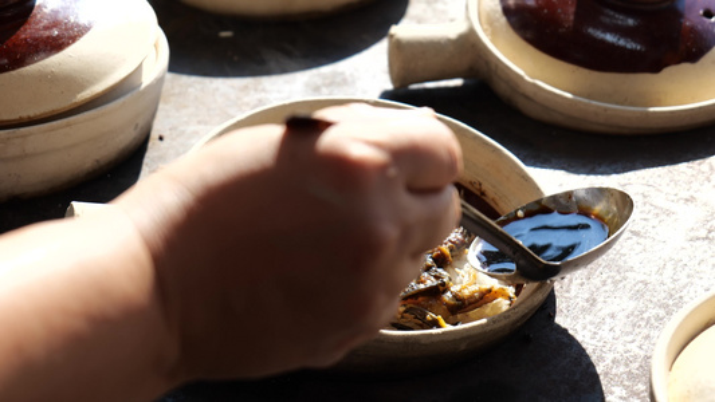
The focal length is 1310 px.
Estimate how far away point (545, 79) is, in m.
0.80
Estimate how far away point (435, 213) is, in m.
0.44
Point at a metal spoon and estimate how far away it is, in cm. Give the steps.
Pixel: (560, 204)
Edges: (468, 253), (632, 211)
Size in the image = sqrt((632 - 468)**2 + (253 - 211)**2) = 169 px
Actual size ~ 7.9 cm
Distance = focal length * actual size / size in the image = 1310 * 7.9 / 169 = 61.2 cm
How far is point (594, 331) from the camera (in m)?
0.65
